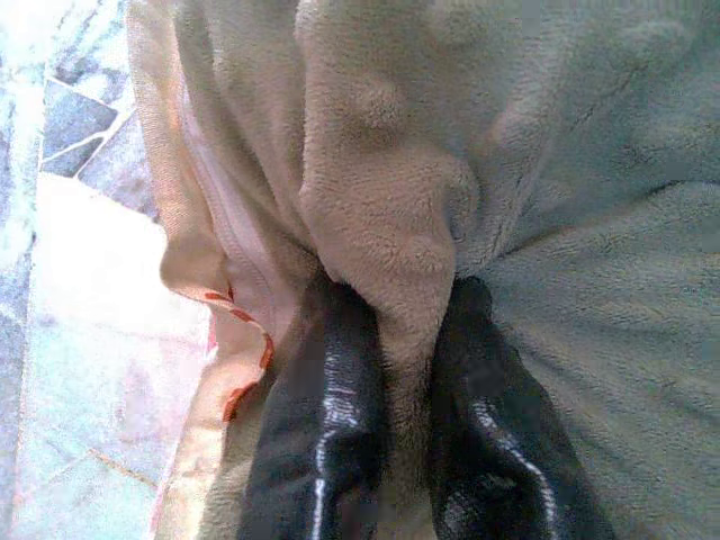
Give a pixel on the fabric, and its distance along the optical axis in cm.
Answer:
(394,226), 6.9 cm

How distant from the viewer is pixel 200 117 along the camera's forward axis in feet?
0.329

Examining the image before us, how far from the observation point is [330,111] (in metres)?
0.067

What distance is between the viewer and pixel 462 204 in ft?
0.245

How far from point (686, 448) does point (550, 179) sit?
0.175ft

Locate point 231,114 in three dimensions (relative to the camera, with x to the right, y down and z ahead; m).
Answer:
(-0.026, -0.031, 0.089)

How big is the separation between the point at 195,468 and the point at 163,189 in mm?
69

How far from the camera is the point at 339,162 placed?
0.228 feet

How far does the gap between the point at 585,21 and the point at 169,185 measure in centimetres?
9.8

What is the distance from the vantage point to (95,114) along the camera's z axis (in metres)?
0.533

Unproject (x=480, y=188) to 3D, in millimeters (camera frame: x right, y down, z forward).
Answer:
(19, -14, 77)

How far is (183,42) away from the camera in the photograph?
89 millimetres

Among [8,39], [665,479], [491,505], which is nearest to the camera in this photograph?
[491,505]

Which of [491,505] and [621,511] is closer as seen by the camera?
[491,505]

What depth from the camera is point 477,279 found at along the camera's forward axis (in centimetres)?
8.4

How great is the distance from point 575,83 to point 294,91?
0.043 m

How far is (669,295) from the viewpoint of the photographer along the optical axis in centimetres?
8.9

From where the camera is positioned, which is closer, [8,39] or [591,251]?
[591,251]
